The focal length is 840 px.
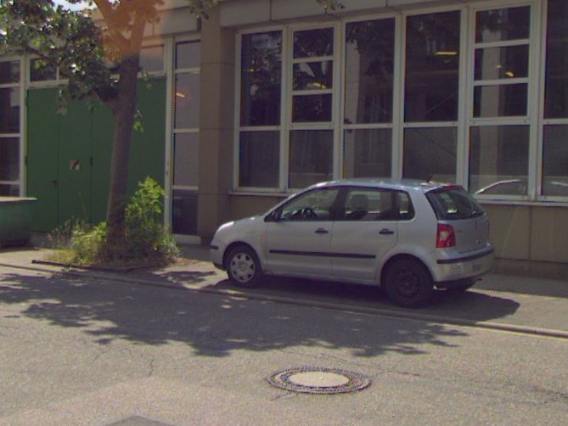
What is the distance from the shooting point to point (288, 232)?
1102 centimetres

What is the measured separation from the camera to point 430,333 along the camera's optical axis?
27.8 feet

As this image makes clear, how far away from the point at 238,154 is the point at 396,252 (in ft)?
23.4

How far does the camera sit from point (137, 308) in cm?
925

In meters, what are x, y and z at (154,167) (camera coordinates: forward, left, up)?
(17.86, 2.81, 0.93)

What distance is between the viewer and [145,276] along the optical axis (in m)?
11.9

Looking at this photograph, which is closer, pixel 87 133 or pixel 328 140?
pixel 328 140

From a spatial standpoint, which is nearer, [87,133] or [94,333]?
[94,333]

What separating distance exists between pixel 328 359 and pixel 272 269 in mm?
4451

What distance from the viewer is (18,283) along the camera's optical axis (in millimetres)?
11026

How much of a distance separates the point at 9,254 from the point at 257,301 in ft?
19.1

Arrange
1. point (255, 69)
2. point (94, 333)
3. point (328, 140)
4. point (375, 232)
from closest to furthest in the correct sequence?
point (94, 333)
point (375, 232)
point (328, 140)
point (255, 69)

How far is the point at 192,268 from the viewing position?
12531 mm

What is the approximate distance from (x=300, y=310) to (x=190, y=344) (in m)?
2.48

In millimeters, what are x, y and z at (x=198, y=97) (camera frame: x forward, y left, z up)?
(16464, 1715, 2210)

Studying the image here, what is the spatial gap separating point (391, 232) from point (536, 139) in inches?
175

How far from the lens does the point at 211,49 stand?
1630 centimetres

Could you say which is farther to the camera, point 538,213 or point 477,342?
point 538,213

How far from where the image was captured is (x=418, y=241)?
10029 mm

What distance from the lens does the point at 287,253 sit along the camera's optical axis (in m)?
11.0

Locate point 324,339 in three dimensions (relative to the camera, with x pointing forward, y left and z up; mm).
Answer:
(7856, -366, -1126)

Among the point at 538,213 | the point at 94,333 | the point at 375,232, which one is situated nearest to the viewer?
the point at 94,333

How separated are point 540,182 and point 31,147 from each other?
39.6ft
